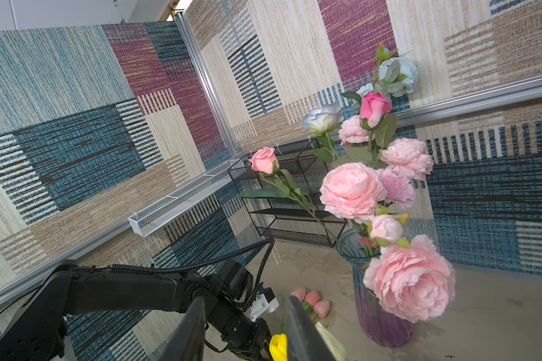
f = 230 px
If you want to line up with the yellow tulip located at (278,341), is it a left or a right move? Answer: Right for the yellow tulip located at (278,341).
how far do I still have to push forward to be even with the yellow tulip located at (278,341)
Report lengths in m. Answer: 0.088 m in the pointing direction.
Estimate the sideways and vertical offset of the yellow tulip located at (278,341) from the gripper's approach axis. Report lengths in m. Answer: It's 0.033 m right and 0.165 m down in the gripper's frame.
